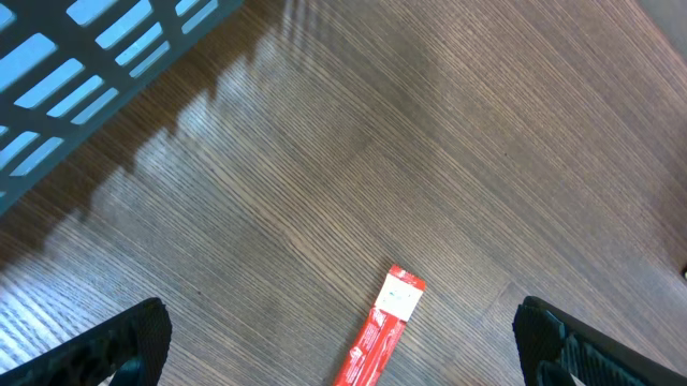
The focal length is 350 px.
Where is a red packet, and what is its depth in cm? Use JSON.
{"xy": [402, 291], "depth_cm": 25.5}
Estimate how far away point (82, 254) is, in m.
0.218
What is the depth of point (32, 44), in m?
0.115
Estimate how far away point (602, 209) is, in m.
0.306
